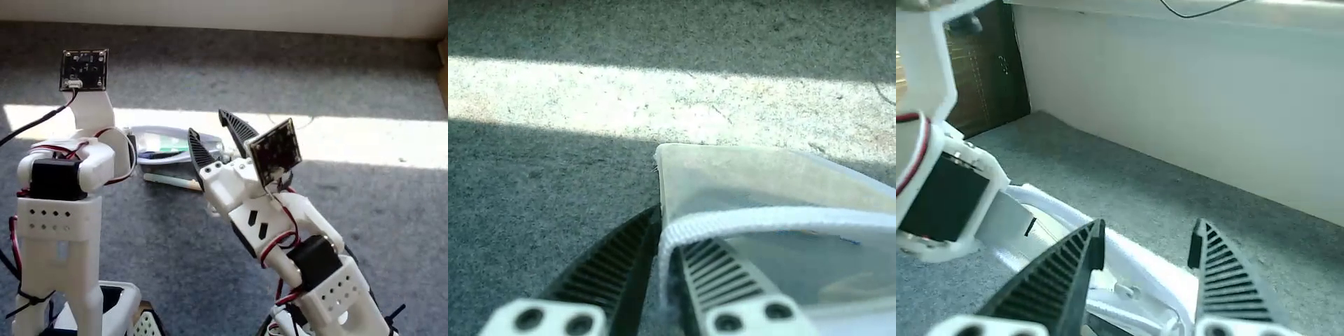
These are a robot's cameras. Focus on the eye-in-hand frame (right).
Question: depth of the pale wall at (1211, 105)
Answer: 47.6 centimeters

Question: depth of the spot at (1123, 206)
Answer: 47.3 centimeters

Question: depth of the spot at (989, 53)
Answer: 68.4 centimeters

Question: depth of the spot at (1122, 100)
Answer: 58.7 centimeters

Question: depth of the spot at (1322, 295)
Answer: 34.5 centimeters

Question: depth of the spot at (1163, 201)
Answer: 48.2 centimeters

